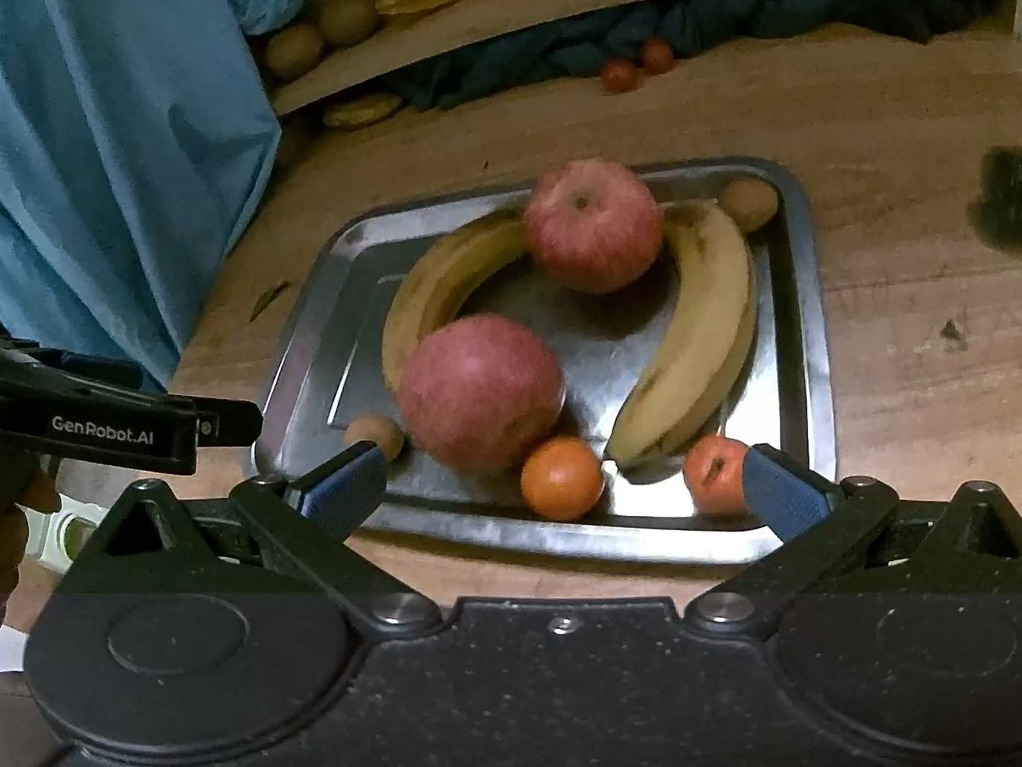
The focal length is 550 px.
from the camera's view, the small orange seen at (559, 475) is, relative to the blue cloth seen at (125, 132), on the right.
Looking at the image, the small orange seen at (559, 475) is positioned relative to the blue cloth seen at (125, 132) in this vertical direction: down.
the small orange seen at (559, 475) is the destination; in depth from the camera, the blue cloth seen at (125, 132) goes closer
